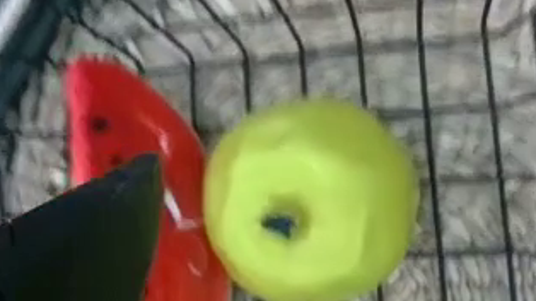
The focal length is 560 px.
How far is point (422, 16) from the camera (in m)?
0.238
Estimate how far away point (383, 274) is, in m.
0.179
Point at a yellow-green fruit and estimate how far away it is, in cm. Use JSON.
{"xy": [313, 192], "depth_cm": 16.8}
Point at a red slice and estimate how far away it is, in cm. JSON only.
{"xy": [127, 125], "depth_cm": 19.9}
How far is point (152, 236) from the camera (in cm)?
9.9
